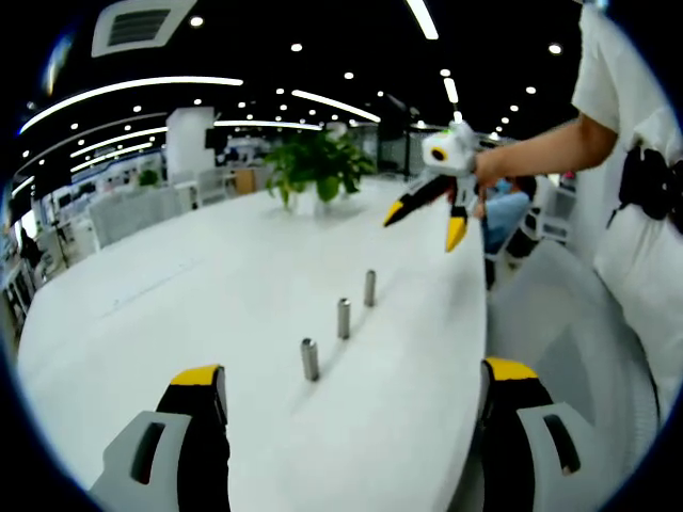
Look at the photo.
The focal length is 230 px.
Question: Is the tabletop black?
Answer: No, it's white.

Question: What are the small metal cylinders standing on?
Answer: The white table.

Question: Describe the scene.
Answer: A long white table stands in a large office with a dark ceiling and bright strip lights. Small metal cylinders stand in a row on the table, with a leafy green plant farther back. On the right, a person in white holds a gripper with yellow-tipped black fingers over the table.

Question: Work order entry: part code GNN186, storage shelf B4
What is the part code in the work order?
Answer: GNN186

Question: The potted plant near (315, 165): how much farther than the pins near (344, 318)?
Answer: ~385 mm

